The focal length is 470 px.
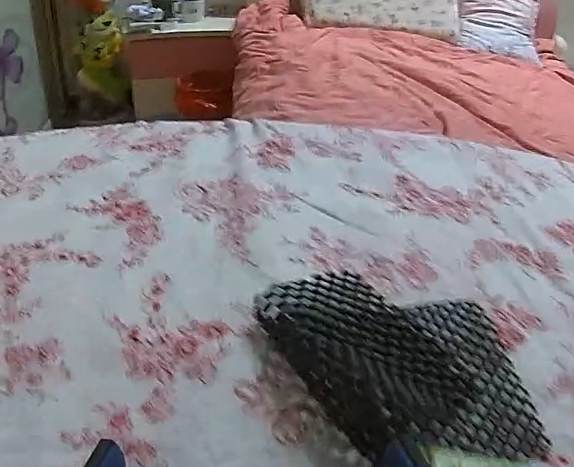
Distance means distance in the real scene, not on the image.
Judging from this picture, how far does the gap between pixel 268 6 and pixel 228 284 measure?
1746 mm

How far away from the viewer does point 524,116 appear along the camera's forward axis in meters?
1.25

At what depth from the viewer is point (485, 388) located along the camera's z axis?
158mm

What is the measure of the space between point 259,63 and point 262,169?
112.8 cm

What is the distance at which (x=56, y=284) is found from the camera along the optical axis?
0.18 m

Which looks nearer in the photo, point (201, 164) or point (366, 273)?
point (366, 273)

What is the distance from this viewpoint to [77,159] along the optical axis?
27.3 cm

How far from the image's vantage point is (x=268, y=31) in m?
1.50

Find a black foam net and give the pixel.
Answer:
[401,369]

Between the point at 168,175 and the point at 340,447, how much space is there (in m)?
0.18

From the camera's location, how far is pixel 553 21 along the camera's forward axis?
190.7 centimetres

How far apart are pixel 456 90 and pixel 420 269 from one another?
126.5 cm

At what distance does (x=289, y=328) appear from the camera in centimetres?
16.3

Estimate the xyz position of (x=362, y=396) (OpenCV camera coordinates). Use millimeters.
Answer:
(24, 50, 140)

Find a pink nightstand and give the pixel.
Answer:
(179,59)

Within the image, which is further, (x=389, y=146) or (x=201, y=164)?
(x=389, y=146)

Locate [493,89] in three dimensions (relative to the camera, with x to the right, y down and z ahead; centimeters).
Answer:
(67.3, -50.2, 140.3)

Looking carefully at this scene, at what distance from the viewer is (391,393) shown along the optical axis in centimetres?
14.3

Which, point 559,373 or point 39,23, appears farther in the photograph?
point 39,23
